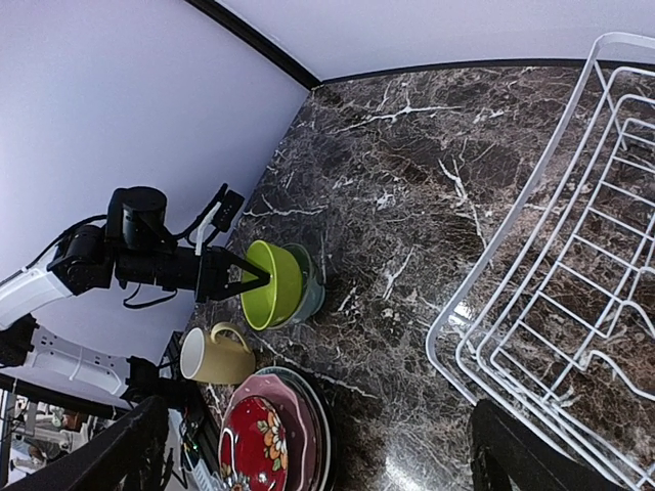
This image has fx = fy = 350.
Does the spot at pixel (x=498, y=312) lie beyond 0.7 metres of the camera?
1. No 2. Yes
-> 1
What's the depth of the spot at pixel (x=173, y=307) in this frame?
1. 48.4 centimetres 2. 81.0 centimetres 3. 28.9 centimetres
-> 2
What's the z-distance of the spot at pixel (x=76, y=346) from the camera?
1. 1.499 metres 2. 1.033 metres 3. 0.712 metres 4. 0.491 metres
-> 4
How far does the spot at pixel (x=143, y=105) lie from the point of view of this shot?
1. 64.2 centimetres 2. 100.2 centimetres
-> 1
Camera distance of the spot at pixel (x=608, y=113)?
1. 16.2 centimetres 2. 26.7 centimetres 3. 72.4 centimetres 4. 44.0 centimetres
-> 2
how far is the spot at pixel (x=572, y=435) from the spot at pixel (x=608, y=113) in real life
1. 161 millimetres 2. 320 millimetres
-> 2
